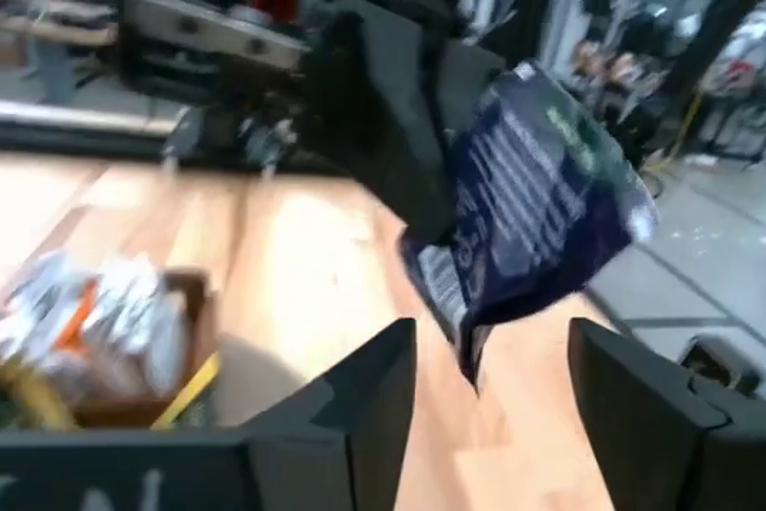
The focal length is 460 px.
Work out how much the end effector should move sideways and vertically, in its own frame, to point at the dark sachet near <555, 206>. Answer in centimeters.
1.3 right / 3.1 up
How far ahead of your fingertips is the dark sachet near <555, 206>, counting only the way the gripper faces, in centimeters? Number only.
0.6
